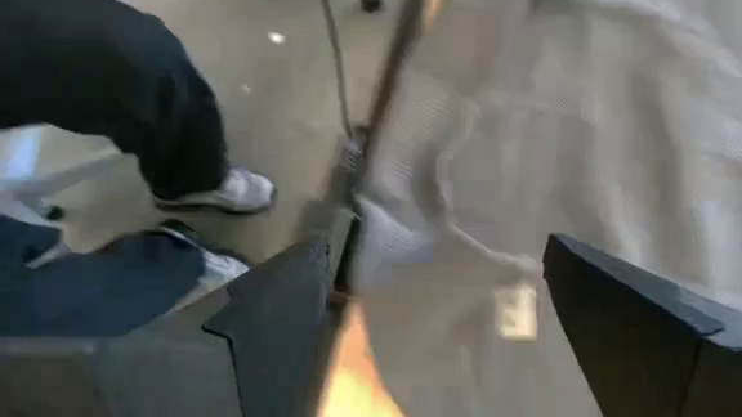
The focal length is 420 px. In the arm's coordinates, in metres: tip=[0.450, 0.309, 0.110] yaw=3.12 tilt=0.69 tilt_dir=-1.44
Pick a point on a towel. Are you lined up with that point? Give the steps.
Towel: pixel (644, 122)
Going straight down, the gripper lands at: (459, 294)
Error right in the image ~ 0.118 m
Error up in the image ~ 0.103 m
Image right, in the arm's axes = (cos(yaw), sin(yaw)) = (cos(3.12), sin(3.12)) = (-1.000, 0.022)
Image up, in the arm's axes = (-sin(yaw), cos(yaw)) = (-0.022, -1.000)
Move = error right * image right + error up * image up = 0.118 * (-1.000, 0.022) + 0.103 * (-0.022, -1.000) = (-0.120, -0.100) m
Target = tip + move = (0.450, 0.309) + (-0.120, -0.100) = (0.330, 0.209) m
Distance to move = sqrt((-0.120)**2 + (-0.100)**2) = 0.156 m
Lined up (within 0.02 m)? 0.156 >= 0.02, so no
